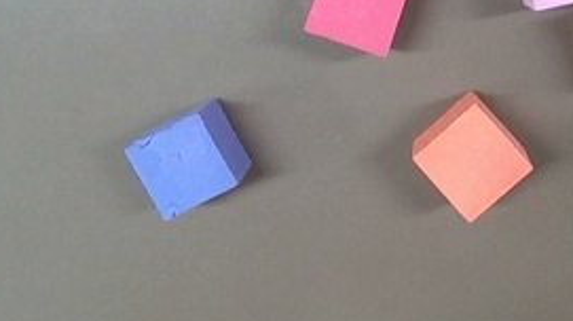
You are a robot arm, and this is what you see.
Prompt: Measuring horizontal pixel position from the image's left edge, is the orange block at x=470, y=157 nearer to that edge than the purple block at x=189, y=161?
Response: no

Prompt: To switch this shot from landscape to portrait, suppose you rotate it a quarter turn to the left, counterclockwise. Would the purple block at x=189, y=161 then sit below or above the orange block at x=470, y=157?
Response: below

